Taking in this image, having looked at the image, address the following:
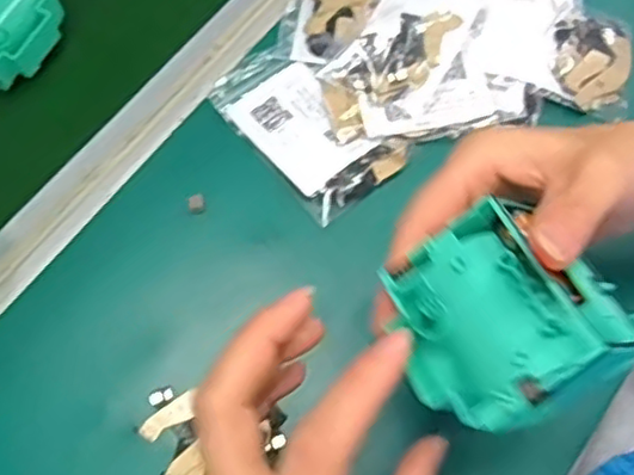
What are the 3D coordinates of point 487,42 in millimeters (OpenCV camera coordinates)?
(107, -123, 456)

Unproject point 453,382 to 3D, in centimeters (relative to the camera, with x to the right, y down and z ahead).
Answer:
(5.1, 5.5, 27.4)

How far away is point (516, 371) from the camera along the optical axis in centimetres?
24.6

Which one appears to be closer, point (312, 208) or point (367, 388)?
point (367, 388)

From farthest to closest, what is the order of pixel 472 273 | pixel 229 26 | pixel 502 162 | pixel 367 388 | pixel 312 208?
pixel 229 26 → pixel 312 208 → pixel 502 162 → pixel 472 273 → pixel 367 388

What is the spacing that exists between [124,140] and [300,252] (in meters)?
0.129

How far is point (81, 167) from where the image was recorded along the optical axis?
0.446 meters

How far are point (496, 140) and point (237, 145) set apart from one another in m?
0.193

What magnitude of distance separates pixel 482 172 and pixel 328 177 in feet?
0.501

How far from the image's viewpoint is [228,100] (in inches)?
18.05

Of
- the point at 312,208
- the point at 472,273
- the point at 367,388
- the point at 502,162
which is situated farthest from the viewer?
the point at 312,208

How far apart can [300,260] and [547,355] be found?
0.647 feet

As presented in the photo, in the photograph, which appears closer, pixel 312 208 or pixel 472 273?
pixel 472 273

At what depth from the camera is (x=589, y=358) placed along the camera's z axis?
0.771ft

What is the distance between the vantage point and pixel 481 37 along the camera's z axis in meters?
0.457

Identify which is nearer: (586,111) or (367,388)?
(367,388)

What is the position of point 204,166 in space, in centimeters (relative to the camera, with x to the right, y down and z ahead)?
(-6.7, -4.3, 44.9)

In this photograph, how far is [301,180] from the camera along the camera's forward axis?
1.431 feet

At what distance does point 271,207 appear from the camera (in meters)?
0.435

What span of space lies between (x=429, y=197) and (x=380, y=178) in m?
0.139

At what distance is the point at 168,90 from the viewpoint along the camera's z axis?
0.464 m

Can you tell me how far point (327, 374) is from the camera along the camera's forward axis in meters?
0.405

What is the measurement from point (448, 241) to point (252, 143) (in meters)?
0.202
